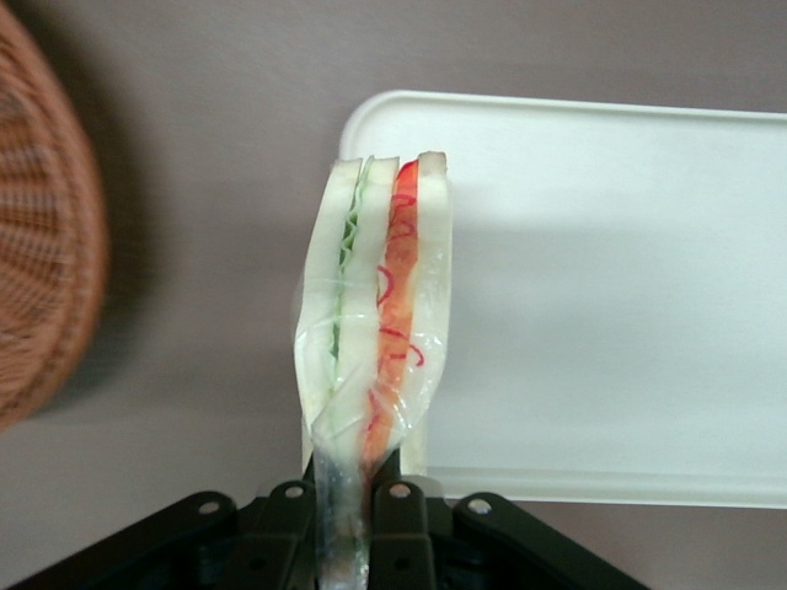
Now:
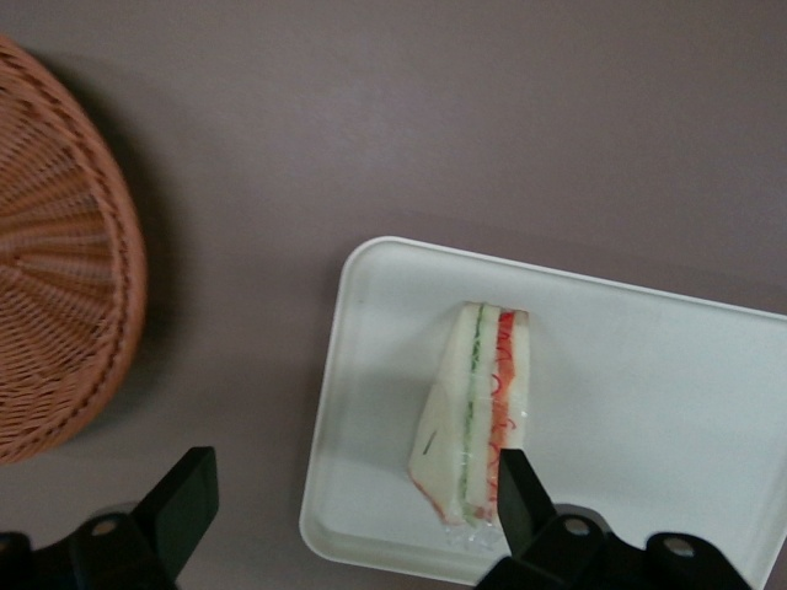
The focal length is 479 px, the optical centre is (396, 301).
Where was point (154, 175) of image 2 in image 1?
[84, 56]
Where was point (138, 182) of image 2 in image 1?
[66, 69]
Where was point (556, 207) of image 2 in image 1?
[603, 21]
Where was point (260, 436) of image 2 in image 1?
[276, 370]
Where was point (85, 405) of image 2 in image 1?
[57, 354]
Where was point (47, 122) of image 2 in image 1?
out of view
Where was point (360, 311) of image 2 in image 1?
hidden
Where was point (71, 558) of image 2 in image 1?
on the gripper
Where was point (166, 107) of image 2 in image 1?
out of view
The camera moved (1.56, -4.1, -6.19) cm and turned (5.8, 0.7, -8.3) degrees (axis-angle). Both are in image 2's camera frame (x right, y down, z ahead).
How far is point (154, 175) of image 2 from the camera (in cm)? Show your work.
Match in image 1: (84, 56)
Lens distortion: small
Without the rotation = (84, 56) rotated by (-5.8, -0.7, 8.3) degrees = (125, 72)
Disparity in y = 72 − 175 = -103 px
Pixels from centre = 72 − 301 = -229 px
Depth = (focal length × move down − pixels from centre × move ahead) ÷ disparity = (479 × (-4.1) − (-229) × (-6.19)) ÷ (-103) = (-1963.9 − 1417.51) ÷ (-103) = -3381.41 ÷ (-103) = 32.8 cm
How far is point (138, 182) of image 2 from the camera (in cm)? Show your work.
Match in image 1: (66, 69)
Lens distortion: small
Without the rotation = (66, 69) rotated by (-5.8, -0.7, 8.3) degrees = (105, 82)
Disparity in y = 82 − 182 = -100 px
Pixels from centre = 82 − 301 = -219 px
Depth = (focal length × move down − pixels from centre × move ahead) ÷ disparity = (479 × (-4.1) − (-219) × (-6.19)) ÷ (-100) = (-1963.9 − 1355.61) ÷ (-100) = -3319.51 ÷ (-100) = 33.2 cm
